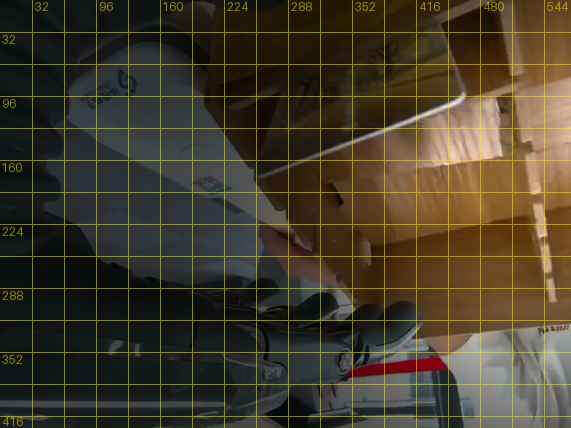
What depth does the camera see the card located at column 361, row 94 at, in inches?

4.1 inches.

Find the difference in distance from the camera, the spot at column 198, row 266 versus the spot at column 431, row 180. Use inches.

108.2 inches.

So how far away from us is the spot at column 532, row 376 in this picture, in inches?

24.0 inches.

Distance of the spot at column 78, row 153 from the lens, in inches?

63.8 inches.

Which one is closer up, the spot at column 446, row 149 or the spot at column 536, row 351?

The spot at column 446, row 149.

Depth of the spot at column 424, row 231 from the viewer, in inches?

9.2 inches.

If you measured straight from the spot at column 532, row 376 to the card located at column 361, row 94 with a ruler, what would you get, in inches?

28.1 inches.

